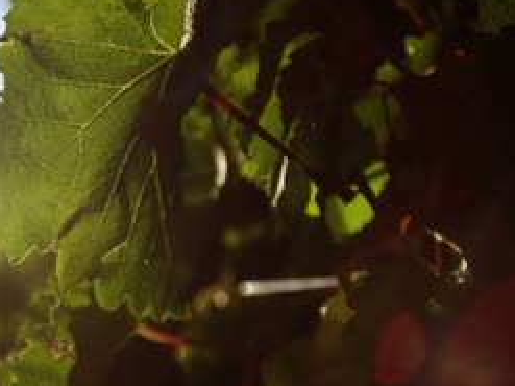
When the surface at (x=213, y=147) and the surface at (x=355, y=57) are compared by distance to the camera, the closer is the surface at (x=355, y=57).
The distance from the surface at (x=420, y=197) to the vine stem near (x=253, y=126) is 5.8 cm.
By my estimate, the vine stem near (x=253, y=126) is 45.6 cm from the camera.
In this image, the depth of the surface at (x=59, y=197) is roughly 47.0 cm.
The distance from the camera to the surface at (x=420, y=197) is 43.3 cm.
The surface at (x=213, y=147) and the surface at (x=59, y=197) are 16.0 cm apart.
